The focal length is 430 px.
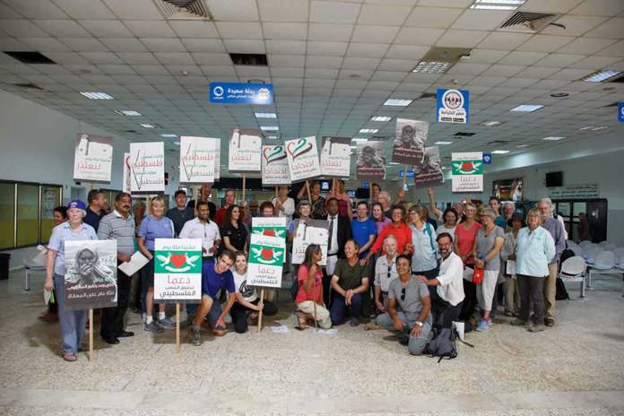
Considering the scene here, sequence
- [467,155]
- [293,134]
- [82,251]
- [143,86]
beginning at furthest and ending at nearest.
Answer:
[293,134], [143,86], [467,155], [82,251]

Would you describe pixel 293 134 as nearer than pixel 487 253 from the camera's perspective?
No

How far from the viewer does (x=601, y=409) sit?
137 inches

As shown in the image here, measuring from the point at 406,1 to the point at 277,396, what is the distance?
5.04 m

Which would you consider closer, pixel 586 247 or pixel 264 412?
pixel 264 412

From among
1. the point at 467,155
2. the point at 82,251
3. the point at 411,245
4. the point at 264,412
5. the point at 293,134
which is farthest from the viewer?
the point at 293,134

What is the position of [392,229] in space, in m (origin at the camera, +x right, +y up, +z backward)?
(1.10, -0.29, -5.89)

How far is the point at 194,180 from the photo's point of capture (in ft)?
20.7

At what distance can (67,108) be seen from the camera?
12.1 metres

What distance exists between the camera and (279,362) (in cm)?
439

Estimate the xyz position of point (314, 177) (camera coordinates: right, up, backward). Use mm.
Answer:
(36, 490, -6793)

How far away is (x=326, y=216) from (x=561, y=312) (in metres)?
4.13

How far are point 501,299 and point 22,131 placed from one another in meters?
11.9

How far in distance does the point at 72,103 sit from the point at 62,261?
8928 millimetres

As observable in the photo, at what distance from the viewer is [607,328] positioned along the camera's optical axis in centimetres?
597

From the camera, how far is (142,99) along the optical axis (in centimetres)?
1118

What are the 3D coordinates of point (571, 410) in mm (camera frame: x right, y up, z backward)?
(2087, -1626, -3449)

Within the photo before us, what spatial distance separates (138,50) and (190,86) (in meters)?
2.29

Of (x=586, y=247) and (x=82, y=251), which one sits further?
(x=586, y=247)

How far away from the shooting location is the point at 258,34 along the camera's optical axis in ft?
22.5

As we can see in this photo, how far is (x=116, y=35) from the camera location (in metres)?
6.97

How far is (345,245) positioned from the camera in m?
5.79

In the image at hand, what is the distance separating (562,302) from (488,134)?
919 centimetres
